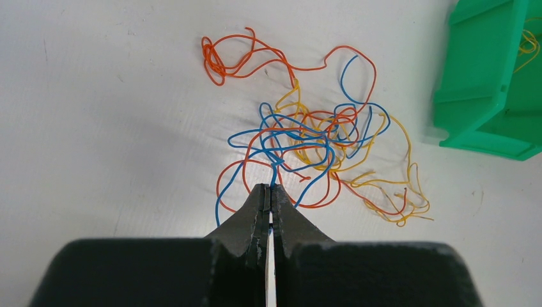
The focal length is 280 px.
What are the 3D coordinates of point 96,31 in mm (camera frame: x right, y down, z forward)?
(-149, -105, 235)

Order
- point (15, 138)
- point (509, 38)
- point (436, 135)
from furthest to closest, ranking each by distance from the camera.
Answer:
point (436, 135)
point (509, 38)
point (15, 138)

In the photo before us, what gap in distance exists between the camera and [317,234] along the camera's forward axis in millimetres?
79

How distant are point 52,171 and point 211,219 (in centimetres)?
14.3

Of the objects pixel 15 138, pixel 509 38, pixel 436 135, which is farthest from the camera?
pixel 436 135

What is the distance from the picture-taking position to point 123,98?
0.799ft

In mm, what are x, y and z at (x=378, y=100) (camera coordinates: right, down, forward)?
(120, -61, 308)

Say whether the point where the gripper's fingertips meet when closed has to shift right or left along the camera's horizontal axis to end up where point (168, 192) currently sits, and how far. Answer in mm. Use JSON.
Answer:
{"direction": "left", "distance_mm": 95}

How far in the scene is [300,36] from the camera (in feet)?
0.919

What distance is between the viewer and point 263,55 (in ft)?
0.892

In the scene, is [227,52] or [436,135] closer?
[227,52]

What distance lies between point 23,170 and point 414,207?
1.303 feet

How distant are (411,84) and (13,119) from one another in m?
0.387

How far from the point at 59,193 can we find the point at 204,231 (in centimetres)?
12.9

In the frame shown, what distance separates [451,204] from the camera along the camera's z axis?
0.346m

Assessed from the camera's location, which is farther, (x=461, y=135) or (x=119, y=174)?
(x=461, y=135)

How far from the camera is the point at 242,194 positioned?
27.8cm

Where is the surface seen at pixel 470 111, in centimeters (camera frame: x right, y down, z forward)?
(19.9, -4.3, 27.3)

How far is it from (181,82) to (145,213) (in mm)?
126

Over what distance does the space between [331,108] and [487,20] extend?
17.9 centimetres

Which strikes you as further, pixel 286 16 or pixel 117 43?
pixel 286 16

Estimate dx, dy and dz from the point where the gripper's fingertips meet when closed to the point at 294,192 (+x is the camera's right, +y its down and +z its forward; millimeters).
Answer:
(25, 22, 143)

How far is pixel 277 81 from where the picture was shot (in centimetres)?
27.7

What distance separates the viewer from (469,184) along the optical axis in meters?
0.350

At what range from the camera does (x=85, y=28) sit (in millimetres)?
233

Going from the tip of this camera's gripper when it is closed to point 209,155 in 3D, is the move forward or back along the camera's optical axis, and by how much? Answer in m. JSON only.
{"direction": "forward", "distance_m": 0.117}

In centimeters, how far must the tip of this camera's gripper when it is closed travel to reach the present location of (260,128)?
13.5
